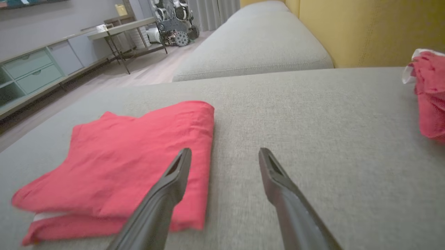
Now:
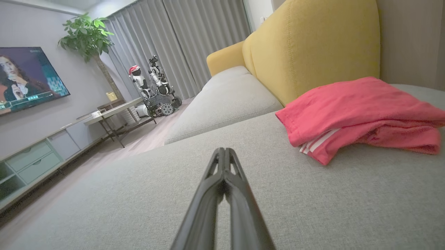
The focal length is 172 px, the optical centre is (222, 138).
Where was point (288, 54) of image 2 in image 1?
out of view
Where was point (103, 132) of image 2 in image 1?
[108, 52]
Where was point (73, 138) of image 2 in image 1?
[76, 52]
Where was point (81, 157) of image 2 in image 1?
[85, 75]
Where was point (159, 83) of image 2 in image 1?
[177, 3]
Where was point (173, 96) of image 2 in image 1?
[190, 24]
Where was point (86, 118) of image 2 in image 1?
[90, 31]
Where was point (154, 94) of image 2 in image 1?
[170, 17]
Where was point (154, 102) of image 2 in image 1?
[168, 27]
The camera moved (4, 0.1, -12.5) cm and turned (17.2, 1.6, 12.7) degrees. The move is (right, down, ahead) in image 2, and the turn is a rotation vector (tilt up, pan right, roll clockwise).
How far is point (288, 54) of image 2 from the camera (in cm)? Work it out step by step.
Same point in image 1: out of view, so can't triangulate
Estimated depth: about 57.2 cm
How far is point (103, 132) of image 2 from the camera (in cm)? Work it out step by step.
Same point in image 1: (108, 52)
Lens distortion: small
Without the rotation = (108, 52) rotated by (-17.2, -1.6, -12.7) degrees = (100, 133)
Disparity in x = 100 - 103 = -3 px, too small to triangulate
Estimated depth: about 251.0 cm
